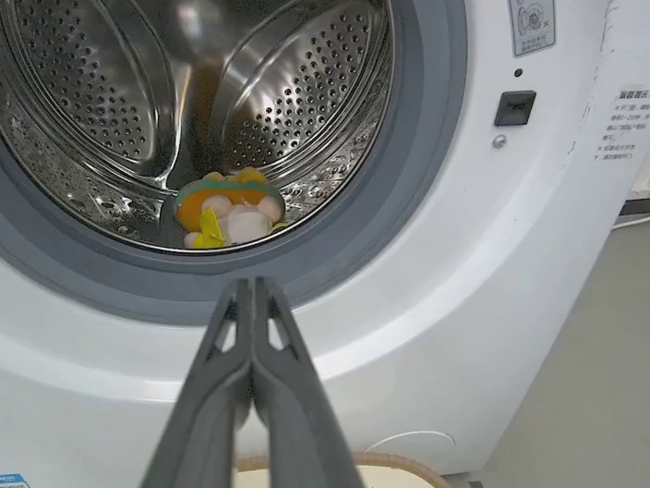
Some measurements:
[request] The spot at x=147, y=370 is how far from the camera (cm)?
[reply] The spot at x=147, y=370 sits 38.6 cm from the camera.
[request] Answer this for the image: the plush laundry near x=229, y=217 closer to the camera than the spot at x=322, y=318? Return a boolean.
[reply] False
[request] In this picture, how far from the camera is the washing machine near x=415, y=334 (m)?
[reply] Looking through the camera, the washing machine near x=415, y=334 is about 0.395 m away.
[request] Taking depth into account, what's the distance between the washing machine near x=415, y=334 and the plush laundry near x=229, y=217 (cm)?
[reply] The distance of the washing machine near x=415, y=334 from the plush laundry near x=229, y=217 is about 25.8 cm.
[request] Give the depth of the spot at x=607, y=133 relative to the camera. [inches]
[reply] The depth of the spot at x=607, y=133 is 12.4 in.
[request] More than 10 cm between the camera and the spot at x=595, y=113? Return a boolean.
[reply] True
